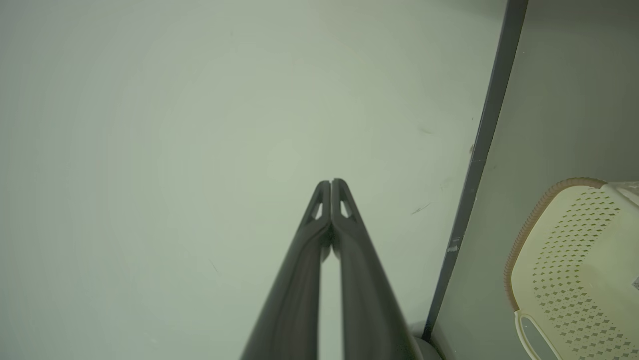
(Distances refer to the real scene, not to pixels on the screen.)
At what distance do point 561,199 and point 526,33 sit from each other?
0.340 metres

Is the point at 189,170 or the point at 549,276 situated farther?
the point at 189,170

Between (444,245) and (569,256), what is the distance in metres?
0.452

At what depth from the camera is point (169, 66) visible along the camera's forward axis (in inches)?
16.67

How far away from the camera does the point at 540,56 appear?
17.13 inches

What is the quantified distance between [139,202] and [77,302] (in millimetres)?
455

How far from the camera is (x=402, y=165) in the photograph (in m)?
0.626

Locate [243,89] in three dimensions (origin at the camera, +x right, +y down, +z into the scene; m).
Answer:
(-0.149, -0.170, 0.472)

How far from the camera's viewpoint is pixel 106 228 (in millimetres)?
578

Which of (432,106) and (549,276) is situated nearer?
(549,276)

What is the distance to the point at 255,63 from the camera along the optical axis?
1.475ft

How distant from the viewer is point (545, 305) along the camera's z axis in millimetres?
392

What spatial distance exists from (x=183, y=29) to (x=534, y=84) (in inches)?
25.17

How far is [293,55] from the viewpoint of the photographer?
45.2cm

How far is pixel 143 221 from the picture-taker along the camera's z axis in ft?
1.948

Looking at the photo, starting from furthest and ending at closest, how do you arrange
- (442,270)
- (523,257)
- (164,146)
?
(442,270), (164,146), (523,257)

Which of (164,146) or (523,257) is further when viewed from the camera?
(164,146)

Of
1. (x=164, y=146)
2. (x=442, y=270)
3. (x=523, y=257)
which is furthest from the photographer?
(x=442, y=270)

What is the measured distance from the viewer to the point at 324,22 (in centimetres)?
42.8

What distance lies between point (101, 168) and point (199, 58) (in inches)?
12.80

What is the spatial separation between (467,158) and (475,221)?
0.199 metres

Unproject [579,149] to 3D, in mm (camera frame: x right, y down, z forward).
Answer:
(427, -46, 390)

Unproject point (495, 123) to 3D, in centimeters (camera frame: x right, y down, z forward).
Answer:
(41.1, -12.7, 57.1)
